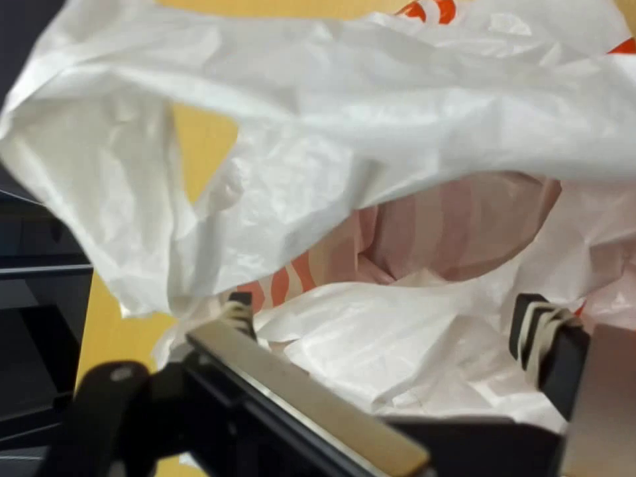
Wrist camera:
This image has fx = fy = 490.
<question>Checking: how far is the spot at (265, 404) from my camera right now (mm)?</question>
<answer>88 mm</answer>
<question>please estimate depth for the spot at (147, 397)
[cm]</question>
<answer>9.9 cm</answer>
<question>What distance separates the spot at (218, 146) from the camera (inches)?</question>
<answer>18.8 in</answer>
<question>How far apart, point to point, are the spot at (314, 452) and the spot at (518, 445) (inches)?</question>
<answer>1.5 in</answer>
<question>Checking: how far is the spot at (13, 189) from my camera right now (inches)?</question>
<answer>26.2 in</answer>
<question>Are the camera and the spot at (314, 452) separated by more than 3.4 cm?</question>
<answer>Yes</answer>
